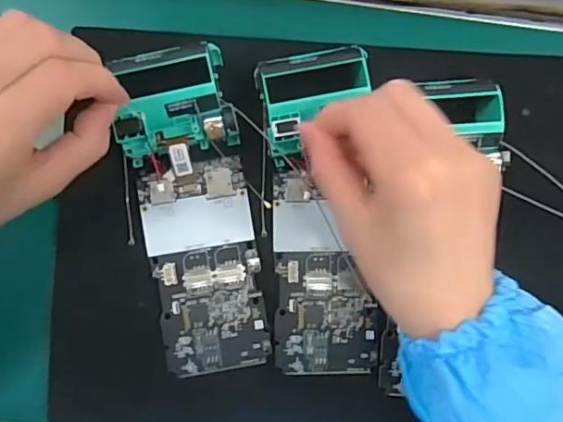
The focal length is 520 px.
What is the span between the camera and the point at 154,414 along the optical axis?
385mm

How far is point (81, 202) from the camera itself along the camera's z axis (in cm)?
34.4

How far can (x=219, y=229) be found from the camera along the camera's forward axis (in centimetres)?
33.0

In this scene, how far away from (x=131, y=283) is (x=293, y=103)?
0.181 meters

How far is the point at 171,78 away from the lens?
30.0 centimetres

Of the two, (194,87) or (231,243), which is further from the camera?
(231,243)

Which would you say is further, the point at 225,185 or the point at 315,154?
the point at 225,185

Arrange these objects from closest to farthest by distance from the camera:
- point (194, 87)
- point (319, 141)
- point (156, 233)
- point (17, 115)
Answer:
point (17, 115), point (319, 141), point (194, 87), point (156, 233)

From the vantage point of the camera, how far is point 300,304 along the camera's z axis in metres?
0.331

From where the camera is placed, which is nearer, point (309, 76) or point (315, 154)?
point (315, 154)

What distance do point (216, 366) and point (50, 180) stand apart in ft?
0.494

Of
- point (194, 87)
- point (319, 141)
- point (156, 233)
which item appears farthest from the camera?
point (156, 233)

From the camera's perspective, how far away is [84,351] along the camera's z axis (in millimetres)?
352

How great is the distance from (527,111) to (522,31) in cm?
6.0

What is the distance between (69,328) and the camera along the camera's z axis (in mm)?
344

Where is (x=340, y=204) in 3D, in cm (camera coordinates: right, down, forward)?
(2.9, -0.3, 25.5)

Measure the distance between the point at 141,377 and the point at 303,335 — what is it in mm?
134

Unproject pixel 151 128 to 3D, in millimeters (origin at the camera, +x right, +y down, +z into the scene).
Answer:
(-76, -49, 307)

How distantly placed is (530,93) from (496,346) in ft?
0.637

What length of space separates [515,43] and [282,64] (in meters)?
0.169

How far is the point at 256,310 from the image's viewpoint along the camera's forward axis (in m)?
0.331

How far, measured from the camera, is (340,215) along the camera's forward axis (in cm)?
25.5

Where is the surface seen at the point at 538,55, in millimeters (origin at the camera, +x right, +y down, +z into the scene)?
(174, -105, 349)
